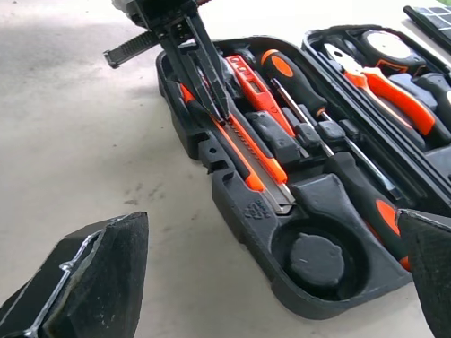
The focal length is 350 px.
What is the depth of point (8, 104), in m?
0.260
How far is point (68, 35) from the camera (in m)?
0.320
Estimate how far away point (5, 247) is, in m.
0.195
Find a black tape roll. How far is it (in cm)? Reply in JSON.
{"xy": [312, 258], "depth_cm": 20.7}
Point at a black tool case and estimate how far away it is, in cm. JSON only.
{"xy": [250, 211], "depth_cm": 21.4}
